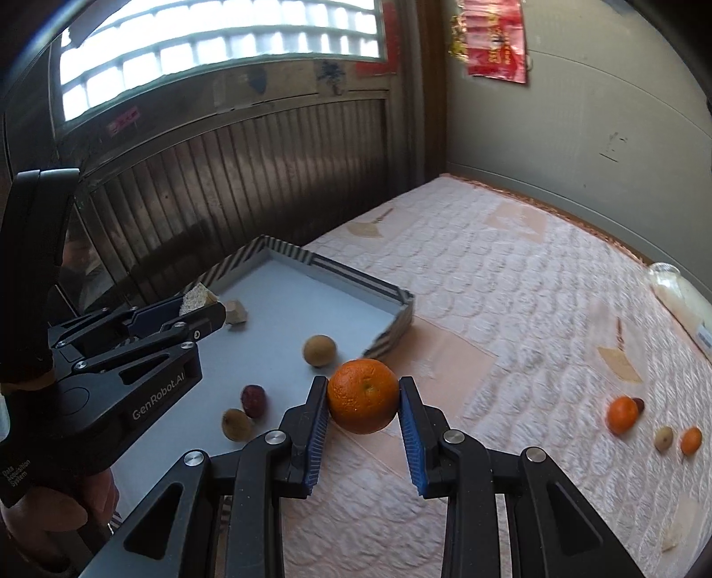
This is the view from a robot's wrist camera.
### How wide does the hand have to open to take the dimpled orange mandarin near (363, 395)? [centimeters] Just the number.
2.9

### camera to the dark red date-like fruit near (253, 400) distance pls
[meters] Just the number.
0.194

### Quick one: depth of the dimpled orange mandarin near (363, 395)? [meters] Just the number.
0.102

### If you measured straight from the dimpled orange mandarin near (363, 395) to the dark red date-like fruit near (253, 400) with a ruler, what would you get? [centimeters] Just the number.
12.8

